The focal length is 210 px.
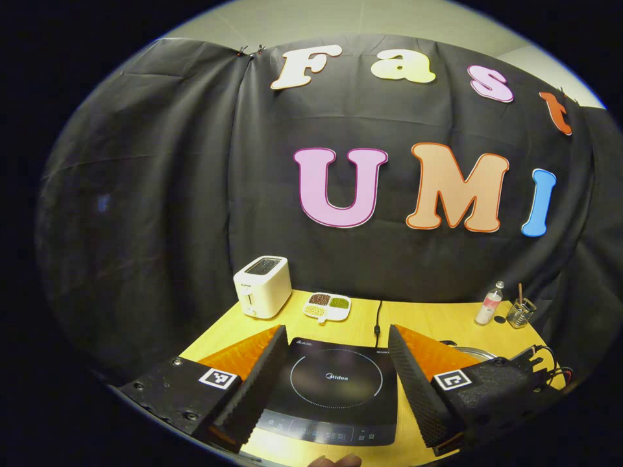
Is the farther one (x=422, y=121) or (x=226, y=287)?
(x=226, y=287)

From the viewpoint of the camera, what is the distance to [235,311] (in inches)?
24.03

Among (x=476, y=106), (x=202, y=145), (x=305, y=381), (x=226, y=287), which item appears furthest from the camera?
(x=226, y=287)

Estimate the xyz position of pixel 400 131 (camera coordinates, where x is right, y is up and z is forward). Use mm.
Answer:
(248, 344, 502)

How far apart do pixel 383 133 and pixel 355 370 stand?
693mm

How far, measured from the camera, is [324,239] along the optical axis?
68.2 cm

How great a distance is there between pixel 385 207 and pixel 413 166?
0.168 metres

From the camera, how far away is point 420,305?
0.641 meters

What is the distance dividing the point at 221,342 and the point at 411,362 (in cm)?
54.9

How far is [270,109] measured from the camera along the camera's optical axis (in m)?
0.607

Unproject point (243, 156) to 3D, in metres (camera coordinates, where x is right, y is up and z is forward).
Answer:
(-0.255, 0.316, 0.685)

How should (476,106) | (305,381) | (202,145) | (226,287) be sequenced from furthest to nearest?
(226,287) → (202,145) → (476,106) → (305,381)

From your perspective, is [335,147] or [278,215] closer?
[335,147]

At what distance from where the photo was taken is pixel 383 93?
47.5 centimetres

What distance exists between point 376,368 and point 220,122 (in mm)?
990

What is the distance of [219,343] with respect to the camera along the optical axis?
1.485 ft

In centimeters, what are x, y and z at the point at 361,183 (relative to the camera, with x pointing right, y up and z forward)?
(14.3, 17.0, 58.3)

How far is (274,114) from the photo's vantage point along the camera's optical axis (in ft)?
1.995

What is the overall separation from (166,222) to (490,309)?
1.107 m

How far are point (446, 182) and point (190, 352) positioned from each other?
894 mm

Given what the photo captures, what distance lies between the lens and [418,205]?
0.549 m

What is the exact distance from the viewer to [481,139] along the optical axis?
16.10 inches

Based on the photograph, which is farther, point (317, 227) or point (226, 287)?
point (226, 287)
